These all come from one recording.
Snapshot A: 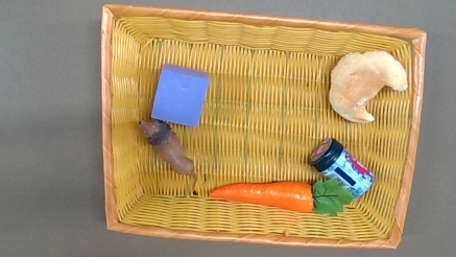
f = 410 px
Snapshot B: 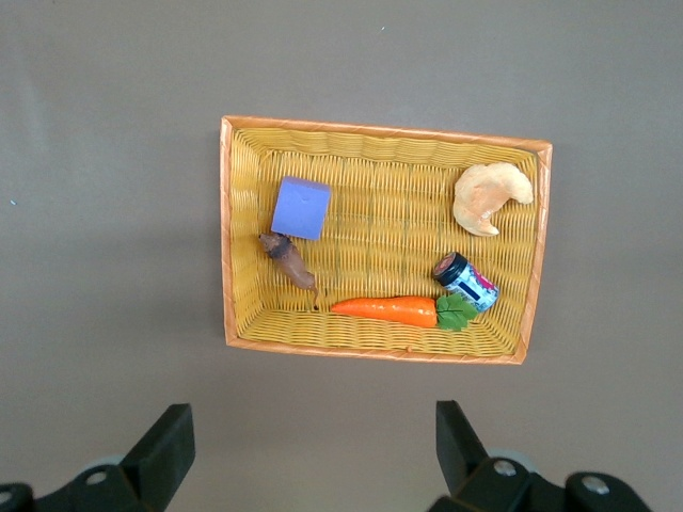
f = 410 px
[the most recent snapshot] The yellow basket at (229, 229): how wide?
roughly 396mm
